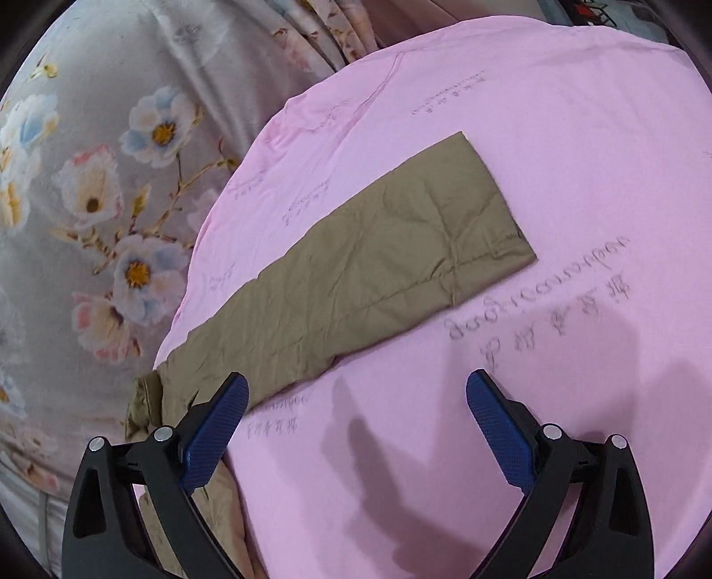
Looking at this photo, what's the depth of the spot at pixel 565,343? about 88 millimetres
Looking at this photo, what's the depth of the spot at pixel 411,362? about 137 millimetres
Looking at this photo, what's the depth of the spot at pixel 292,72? about 444 millimetres
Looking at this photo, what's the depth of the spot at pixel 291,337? about 206 millimetres
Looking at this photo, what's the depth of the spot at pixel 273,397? about 210 millimetres
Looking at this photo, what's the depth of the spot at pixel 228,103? about 424 millimetres
